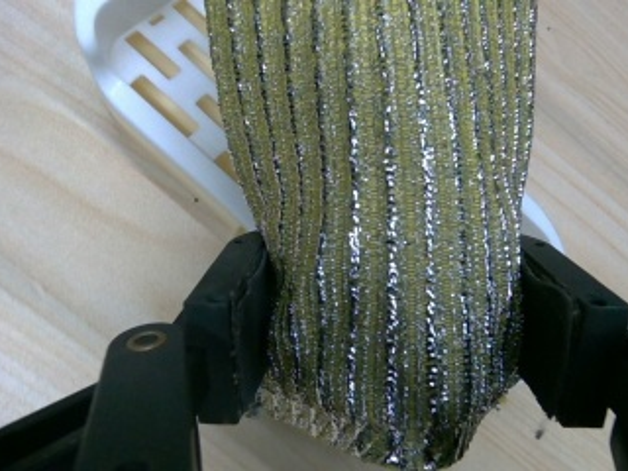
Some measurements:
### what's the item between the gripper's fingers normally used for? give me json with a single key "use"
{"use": "scrubbing dishes and other dirty surfaces"}

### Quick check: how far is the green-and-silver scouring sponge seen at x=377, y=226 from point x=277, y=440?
3.3 inches.

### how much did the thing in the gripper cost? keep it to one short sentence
i can't tell its price from the photo.

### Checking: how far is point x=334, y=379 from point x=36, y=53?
5.2 inches.

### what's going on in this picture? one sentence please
a black gripper is holding an olive-green scouring sponge with shiny silver stripes above a white slotted plastic tray on a light wood-look surface.

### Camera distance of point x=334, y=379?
2.9 inches.

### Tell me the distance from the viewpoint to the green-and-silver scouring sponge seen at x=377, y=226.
2.7 inches.

